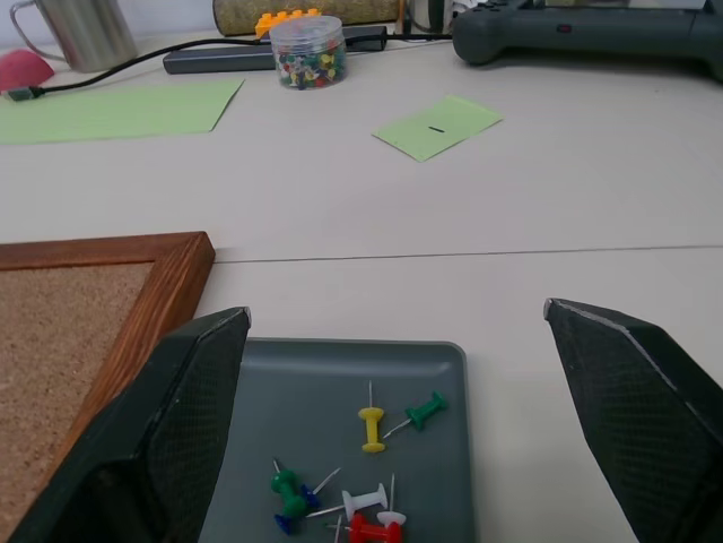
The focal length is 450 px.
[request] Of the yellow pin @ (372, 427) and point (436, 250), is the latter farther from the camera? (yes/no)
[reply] Yes
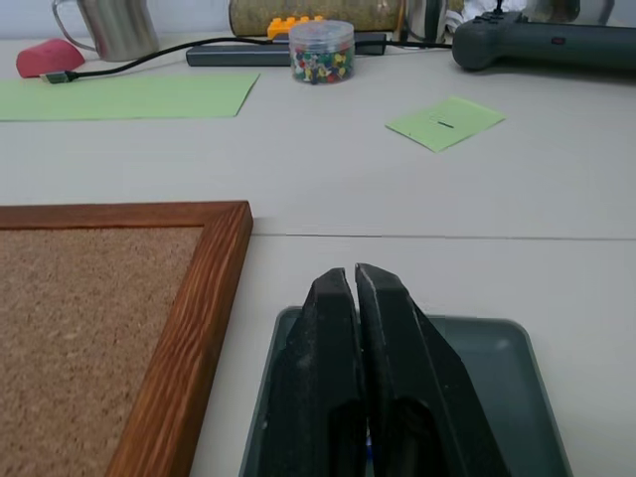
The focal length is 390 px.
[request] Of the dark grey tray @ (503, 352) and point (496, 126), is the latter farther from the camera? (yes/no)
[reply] Yes
